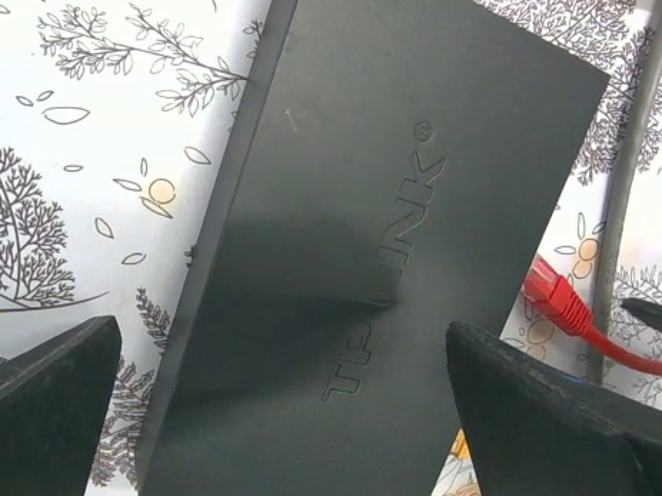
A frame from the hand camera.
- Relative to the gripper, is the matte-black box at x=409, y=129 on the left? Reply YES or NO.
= NO
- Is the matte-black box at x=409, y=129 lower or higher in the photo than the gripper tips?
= higher
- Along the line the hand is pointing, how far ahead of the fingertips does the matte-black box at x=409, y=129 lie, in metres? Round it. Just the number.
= 0.04
